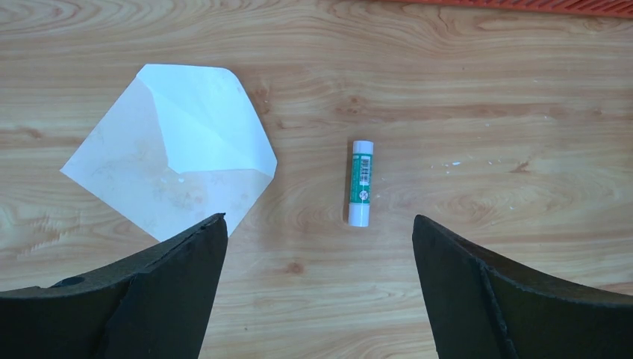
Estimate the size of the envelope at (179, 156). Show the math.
Actual size ≈ 16.7 cm
Opposite edges: (131, 220), (238, 80)
Apparent size = sqrt((238 - 131)^2 + (220 - 80)^2) = 176 px
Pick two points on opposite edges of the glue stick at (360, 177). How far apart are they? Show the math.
Actual size ≈ 8.2 cm
Opposite edges: (358, 226), (363, 140)
Apparent size = sqrt((363 - 358)^2 + (226 - 140)^2) = 86 px
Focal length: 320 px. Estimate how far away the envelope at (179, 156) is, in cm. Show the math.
Depth = focal length * actual size / apparent size = 320 * 16.7 / 176 = 30.4 cm
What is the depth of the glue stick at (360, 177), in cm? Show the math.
Depth = focal length * actual size / apparent size = 320 * 8.2 / 86 = 30.5 cm
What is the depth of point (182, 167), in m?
0.31
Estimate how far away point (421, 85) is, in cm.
33.3
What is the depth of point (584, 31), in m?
0.35
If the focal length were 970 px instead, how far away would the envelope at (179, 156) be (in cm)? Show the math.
Depth = focal length * actual size / apparent size = 970 * 16.7 / 176 = 92.0 cm
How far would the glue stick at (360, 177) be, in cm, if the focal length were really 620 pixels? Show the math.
Depth = focal length * actual size / apparent size = 620 * 8.2 / 86 = 59.1 cm
